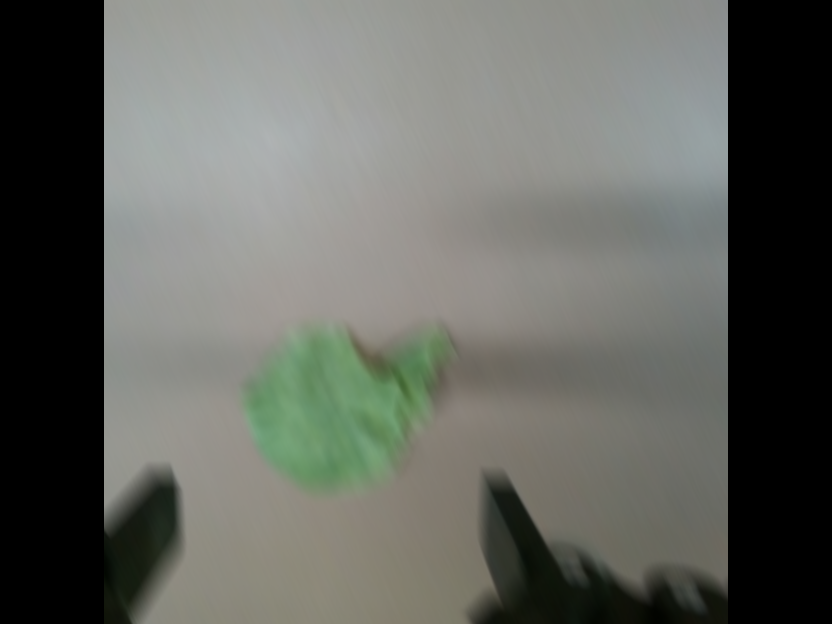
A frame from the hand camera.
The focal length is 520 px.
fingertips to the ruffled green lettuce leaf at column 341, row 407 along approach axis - 16.7 cm.
